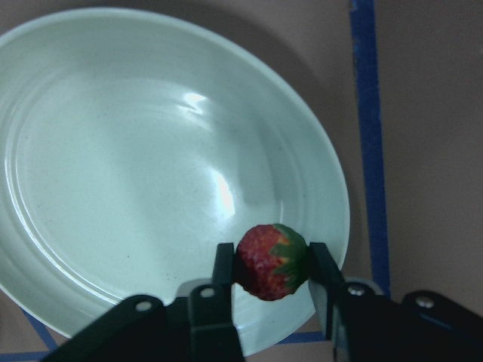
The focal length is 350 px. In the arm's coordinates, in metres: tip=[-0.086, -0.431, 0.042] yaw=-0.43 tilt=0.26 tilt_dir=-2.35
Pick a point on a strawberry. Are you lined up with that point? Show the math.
Strawberry: at (270, 256)
Going straight down, the gripper lands at: (272, 265)
Gap right in the picture ≈ 0.000 m
Gap up in the picture ≈ 0.014 m
Picture right, in the arm's axes = (cos(yaw), sin(yaw)) = (cos(-0.43), sin(-0.43)) = (0.909, -0.417)
Picture up, in the arm's axes = (-sin(yaw), cos(yaw)) = (0.417, 0.909)
Move = gap right × picture right + gap up × picture up = 0.000 × (0.909, -0.417) + 0.014 × (0.417, 0.909) = (0.006, 0.013) m
New position = tip + move = (-0.086, -0.431) + (0.006, 0.013) = (-0.080, -0.418) m
Distance to move = √(0.006² + 0.013²) = 0.014 m
Lined up (within 0.02 m)? 0.014 < 0.02, so yes
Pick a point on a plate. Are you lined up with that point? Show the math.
Plate: at (153, 142)
Going straight down, the gripper lands at: (272, 265)
Gap right in the picture ≈ -0.060 m
Gap up in the picture ≈ 0.046 m
Picture right, in the arm's axes = (cos(yaw), sin(yaw)) = (cos(-0.43), sin(-0.43)) = (0.909, -0.417)
Picture up, in the arm's axes = (-sin(yaw), cos(yaw)) = (0.417, 0.909)
Move = gap right × picture right + gap up × picture up = -0.060 × (0.909, -0.417) + 0.046 × (0.417, 0.909) = (-0.035, 0.067) m
New position = tip + move = (-0.086, -0.431) + (-0.035, 0.067) = (-0.121, -0.364) m
Distance to move = √((-0.035)² + 0.067²) = 0.076 m
Lined up (within 0.02 m)? 0.076 ≥ 0.02, so no
